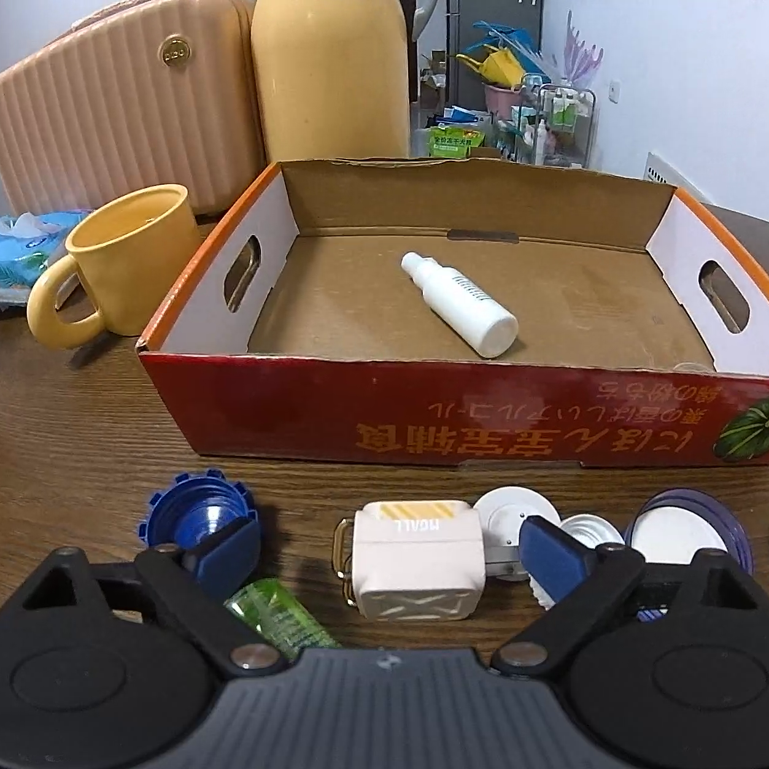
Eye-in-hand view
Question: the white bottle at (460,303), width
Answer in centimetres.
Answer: To grasp the white bottle at (460,303), the gripper must open about 3cm.

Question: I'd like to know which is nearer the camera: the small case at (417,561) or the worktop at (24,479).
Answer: Depth-wise, of the small case at (417,561) and the worktop at (24,479), the nearer is the small case.

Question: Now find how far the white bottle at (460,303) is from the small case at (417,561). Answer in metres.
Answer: distance from the small case at (417,561) to the white bottle at (460,303) is roughly 0.16m

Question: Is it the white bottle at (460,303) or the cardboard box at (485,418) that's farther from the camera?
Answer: Out of the white bottle at (460,303) and the cardboard box at (485,418), the one further from the camera is the white bottle.

